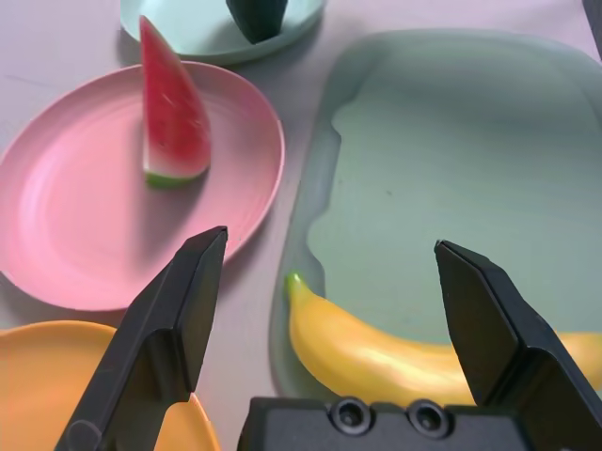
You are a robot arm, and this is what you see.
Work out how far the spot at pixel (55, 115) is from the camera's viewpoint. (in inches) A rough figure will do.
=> 10 inches from the camera.
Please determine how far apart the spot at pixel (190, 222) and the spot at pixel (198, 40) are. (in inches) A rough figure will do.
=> Looks like 7 inches.
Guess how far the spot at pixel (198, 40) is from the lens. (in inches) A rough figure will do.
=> 13 inches or so.
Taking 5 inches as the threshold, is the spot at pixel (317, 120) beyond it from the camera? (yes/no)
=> yes
